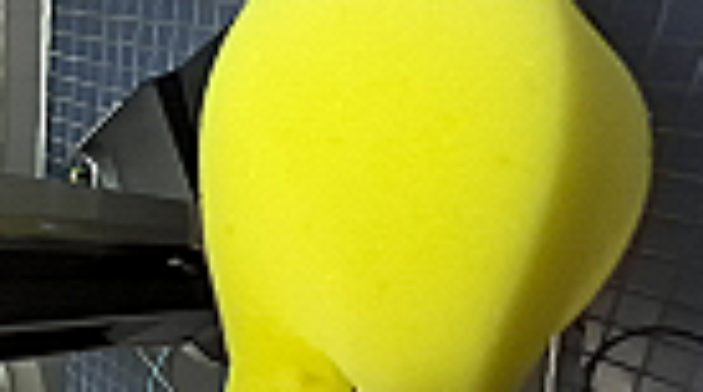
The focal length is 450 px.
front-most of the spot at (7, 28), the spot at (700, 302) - The spot at (700, 302).
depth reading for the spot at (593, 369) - 25.4in.
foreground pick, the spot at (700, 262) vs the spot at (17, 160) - The spot at (700, 262).
